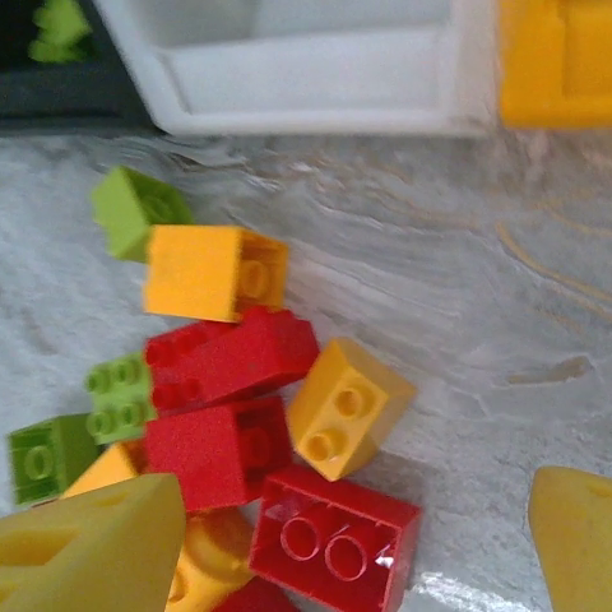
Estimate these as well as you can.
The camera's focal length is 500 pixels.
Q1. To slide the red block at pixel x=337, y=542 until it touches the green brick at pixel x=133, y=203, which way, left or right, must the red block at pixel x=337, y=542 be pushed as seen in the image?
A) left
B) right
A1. A

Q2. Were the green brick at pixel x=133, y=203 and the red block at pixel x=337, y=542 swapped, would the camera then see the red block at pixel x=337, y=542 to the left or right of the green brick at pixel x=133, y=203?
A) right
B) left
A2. B

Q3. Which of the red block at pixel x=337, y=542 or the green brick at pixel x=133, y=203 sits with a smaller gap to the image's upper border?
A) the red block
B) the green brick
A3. B

